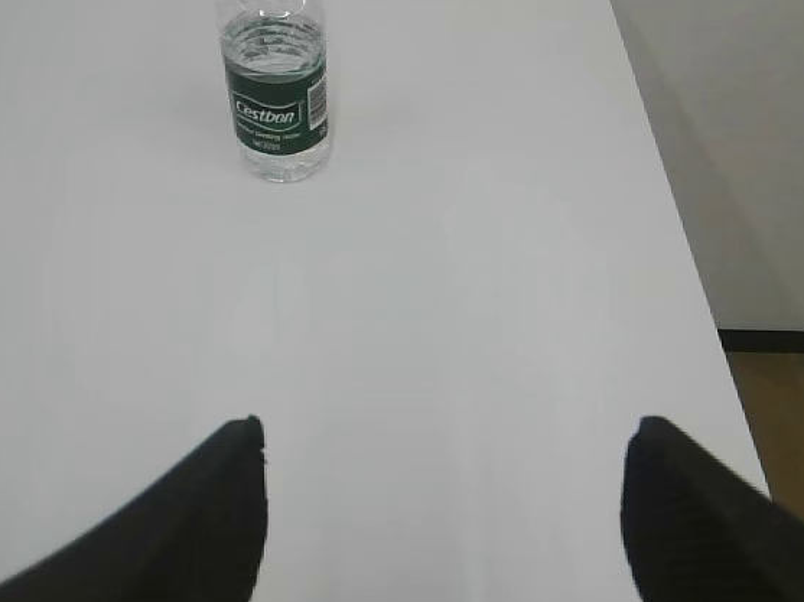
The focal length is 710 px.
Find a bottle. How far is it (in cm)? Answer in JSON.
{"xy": [269, 13], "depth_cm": 36.7}
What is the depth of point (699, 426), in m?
0.37
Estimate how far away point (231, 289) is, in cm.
39.6
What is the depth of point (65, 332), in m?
0.37
